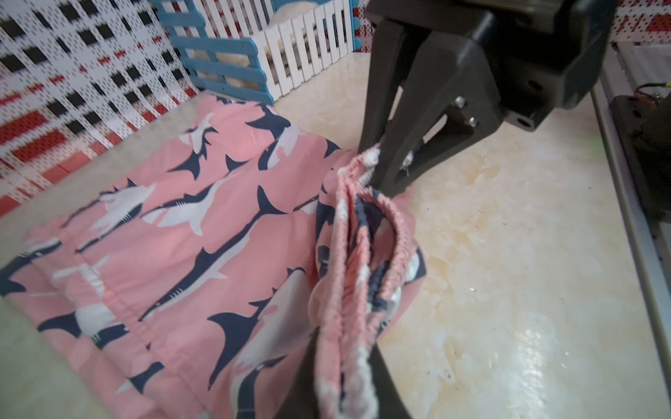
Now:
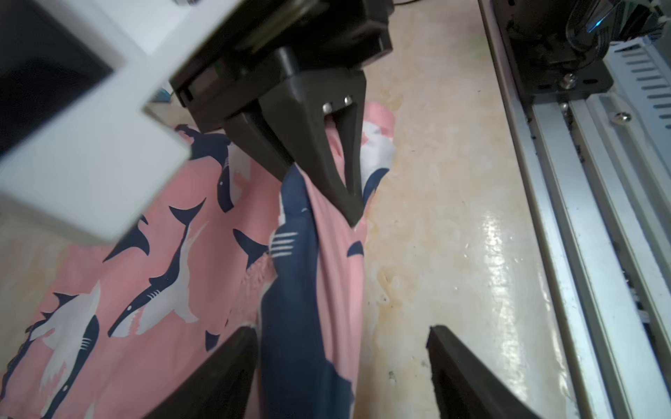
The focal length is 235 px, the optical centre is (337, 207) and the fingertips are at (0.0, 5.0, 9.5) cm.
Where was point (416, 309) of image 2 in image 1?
[486, 406]
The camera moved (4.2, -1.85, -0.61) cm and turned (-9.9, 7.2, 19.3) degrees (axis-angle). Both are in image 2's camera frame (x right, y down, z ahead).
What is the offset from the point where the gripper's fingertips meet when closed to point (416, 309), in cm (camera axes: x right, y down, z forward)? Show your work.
Same point in image 1: (486, 406)
Lens distortion: small
With the camera's turn undone = (486, 406) rotated by (9.9, -7.2, -19.3) degrees = (477, 290)
Shift in x = 477 - 416 = 61 px
Pixels from centre = 477 - 337 = 140 px
Depth = (focal length * move right - pixels from centre * move ahead) / shift = (235 * 4.2 - 140 * (-0.61)) / 61 = (987 - (-85.4)) / 61 = 1072.4 / 61 = 17.6 cm
Right of the camera ~ 5.9 cm
Down from the camera ~ 7.2 cm
Offset = (right, down, depth) - fingertips = (5.9, 7.2, 17.6) - (0.0, 5.0, 9.5) = (5.9, 2.2, 8.1) cm
If I closed now, would that point be between the fingertips? no
